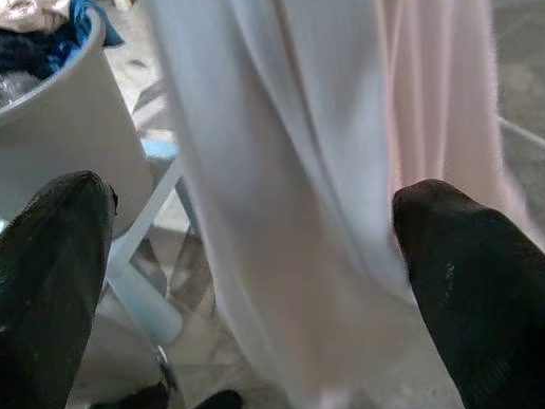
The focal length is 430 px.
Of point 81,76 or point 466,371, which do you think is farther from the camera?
point 81,76

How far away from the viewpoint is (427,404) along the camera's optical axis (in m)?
0.764

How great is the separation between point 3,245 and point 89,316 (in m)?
0.020

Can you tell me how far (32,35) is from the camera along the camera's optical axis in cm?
55.9

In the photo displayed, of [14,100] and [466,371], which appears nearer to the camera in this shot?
[466,371]

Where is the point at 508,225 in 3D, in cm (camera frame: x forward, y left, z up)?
(7.8, -4.2, -0.4)

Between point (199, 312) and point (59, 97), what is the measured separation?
57.4 cm

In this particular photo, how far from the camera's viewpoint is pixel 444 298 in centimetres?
7.8

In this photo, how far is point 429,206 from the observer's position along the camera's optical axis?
8.8 cm

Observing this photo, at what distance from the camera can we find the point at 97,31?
1.859 feet

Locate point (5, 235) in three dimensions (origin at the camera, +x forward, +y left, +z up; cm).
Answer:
(7.0, 4.5, -0.5)

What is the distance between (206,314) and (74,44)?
0.601m

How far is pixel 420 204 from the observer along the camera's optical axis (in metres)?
0.091

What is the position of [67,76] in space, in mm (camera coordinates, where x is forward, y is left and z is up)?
(517, 257, 160)

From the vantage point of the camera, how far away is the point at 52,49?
22.22 inches

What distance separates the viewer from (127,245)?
0.710 meters

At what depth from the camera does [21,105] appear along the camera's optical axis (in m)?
0.493

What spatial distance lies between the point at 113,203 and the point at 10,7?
0.614 m

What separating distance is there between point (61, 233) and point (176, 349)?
2.946 ft

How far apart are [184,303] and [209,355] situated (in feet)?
0.449
